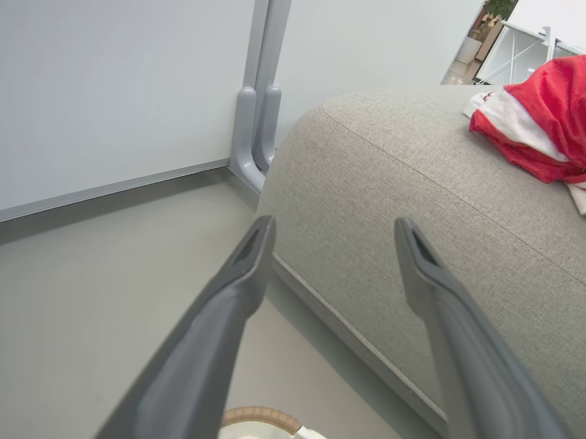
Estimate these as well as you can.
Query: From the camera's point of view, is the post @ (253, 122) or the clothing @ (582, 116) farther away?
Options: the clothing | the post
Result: the post
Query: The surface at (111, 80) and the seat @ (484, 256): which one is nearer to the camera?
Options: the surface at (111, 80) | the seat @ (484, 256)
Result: the seat @ (484, 256)
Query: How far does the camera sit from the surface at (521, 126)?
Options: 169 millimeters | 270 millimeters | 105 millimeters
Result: 270 millimeters
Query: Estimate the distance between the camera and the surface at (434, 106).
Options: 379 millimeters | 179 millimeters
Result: 379 millimeters
